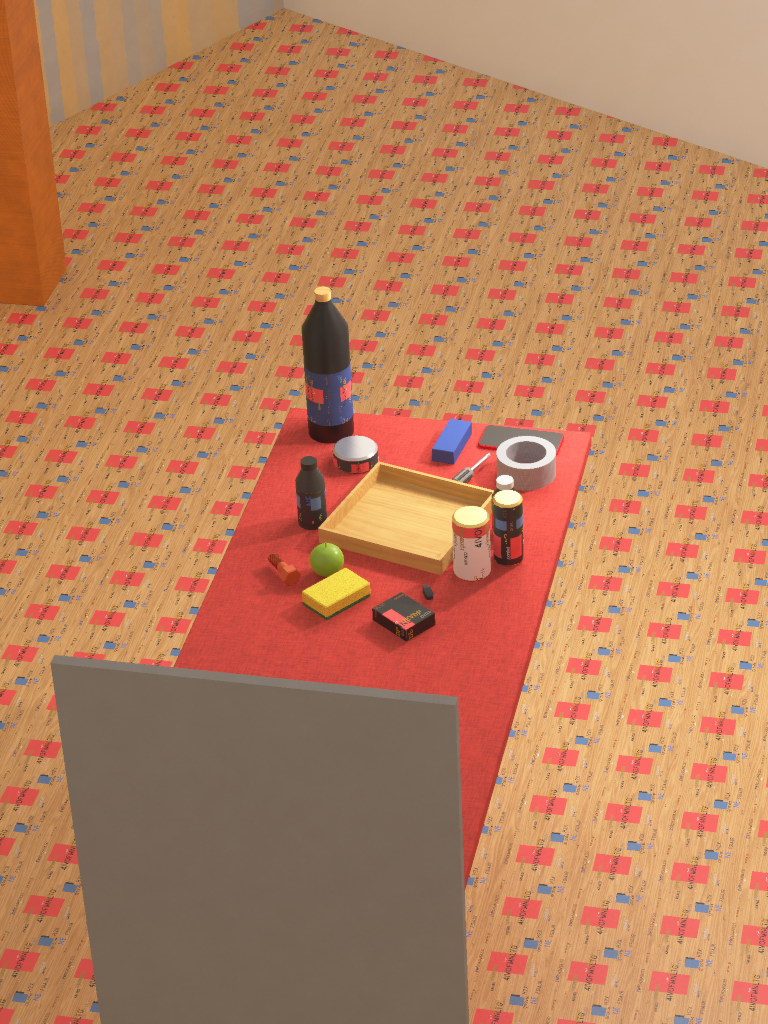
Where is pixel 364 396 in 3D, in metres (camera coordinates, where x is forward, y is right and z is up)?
(6.857, -0.048, 0.287)

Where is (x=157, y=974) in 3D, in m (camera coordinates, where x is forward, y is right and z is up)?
(4.426, -0.363, -0.741)

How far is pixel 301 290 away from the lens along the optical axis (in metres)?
7.300

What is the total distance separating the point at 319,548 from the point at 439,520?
26.5 cm

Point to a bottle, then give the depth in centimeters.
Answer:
(310,495), 499.3 centimeters

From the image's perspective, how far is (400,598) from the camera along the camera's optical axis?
4.809 metres

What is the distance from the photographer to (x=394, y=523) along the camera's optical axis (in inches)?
198.34

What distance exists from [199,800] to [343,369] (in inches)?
48.89

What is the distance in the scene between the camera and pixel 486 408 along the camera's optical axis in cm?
678.8

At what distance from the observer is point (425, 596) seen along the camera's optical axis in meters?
4.844

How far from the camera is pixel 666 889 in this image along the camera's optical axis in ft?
17.537

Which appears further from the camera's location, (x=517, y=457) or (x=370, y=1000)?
(x=517, y=457)

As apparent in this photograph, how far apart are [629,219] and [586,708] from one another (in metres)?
2.127

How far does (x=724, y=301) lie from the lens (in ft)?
23.497

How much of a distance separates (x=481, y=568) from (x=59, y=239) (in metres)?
2.818

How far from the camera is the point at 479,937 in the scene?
17.250 feet

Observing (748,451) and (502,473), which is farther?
(748,451)

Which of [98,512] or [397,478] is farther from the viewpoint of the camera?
[98,512]
